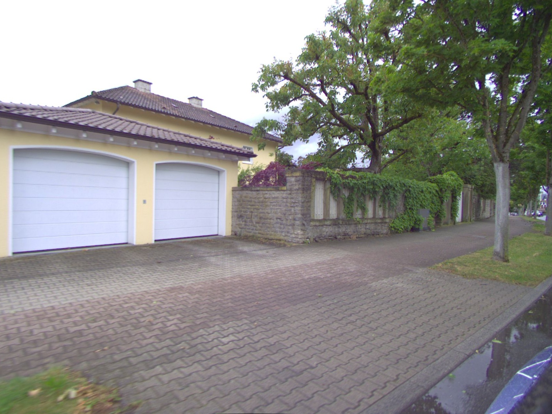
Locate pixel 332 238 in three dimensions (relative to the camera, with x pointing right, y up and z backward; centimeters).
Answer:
(180, -96, -1115)

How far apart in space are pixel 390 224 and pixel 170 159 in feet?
29.6

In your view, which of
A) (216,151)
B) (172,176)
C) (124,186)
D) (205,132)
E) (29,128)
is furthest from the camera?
(205,132)

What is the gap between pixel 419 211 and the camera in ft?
51.5

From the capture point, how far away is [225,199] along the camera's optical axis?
37.6ft

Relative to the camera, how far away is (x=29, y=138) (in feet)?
22.3

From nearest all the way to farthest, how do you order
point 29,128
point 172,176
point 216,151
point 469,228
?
point 29,128 → point 172,176 → point 216,151 → point 469,228

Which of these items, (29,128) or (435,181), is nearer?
(29,128)

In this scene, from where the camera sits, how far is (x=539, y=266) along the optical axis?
8.49m

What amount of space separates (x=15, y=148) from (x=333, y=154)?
15258mm

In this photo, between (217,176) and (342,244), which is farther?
(217,176)

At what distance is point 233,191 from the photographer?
11.7 metres

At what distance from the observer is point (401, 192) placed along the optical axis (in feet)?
47.4

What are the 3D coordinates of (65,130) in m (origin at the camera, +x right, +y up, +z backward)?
(-4.70, 1.64, -7.31)

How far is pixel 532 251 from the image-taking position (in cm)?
1112

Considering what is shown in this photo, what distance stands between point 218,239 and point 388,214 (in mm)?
7158

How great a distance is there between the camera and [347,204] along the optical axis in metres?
11.9

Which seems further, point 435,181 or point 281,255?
point 435,181

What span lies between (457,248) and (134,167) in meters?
9.61

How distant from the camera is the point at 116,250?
763 cm

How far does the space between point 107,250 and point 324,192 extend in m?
6.53

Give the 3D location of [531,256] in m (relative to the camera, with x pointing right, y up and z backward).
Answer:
(7.07, -1.31, -10.04)

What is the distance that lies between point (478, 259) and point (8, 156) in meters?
10.6
